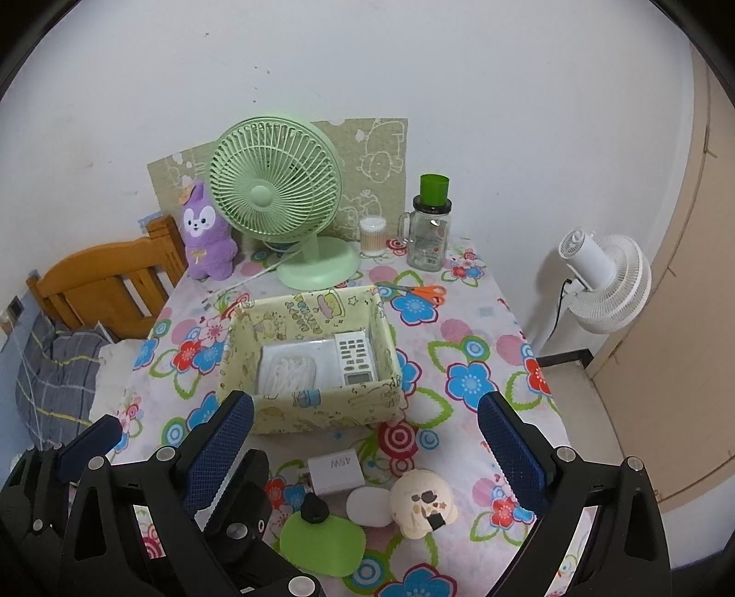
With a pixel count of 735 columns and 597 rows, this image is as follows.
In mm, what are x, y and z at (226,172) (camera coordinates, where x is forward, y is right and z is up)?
(322, -193, 197)

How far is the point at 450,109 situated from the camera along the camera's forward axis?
44.3cm

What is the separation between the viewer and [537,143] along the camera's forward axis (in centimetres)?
47.8

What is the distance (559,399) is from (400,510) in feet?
4.01

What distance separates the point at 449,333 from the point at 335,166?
0.30m

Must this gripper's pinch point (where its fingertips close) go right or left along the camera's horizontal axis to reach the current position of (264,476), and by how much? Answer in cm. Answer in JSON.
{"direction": "left", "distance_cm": 4.4}

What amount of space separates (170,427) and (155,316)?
592 millimetres

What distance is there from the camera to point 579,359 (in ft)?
3.87

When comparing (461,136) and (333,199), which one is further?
(461,136)

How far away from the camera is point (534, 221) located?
62.9 cm

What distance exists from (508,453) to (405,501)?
0.22 meters

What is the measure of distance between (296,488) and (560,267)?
91.6 cm

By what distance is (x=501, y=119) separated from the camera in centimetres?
44.8

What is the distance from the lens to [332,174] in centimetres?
34.9

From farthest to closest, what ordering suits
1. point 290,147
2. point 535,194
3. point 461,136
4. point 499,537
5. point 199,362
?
point 535,194, point 461,136, point 199,362, point 290,147, point 499,537

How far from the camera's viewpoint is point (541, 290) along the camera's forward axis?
808mm

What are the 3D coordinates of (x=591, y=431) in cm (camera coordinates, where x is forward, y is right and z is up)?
(91.6, 105.2, -54.2)

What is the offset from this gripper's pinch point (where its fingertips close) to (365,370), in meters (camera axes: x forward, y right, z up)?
(0.233, -0.001, -0.035)

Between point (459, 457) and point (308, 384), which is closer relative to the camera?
point (459, 457)

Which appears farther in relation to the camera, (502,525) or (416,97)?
(416,97)

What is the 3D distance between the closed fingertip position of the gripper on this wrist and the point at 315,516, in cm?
21.6

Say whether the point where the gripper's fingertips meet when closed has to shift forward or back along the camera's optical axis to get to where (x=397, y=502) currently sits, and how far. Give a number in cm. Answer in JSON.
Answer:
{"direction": "forward", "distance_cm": 11.3}

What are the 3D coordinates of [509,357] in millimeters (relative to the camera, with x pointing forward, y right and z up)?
(396, 223, -66)

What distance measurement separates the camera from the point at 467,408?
1.125 ft

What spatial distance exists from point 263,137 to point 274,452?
40.1 cm

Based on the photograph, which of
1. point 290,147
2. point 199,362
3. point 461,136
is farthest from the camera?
point 461,136

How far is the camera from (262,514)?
76 mm
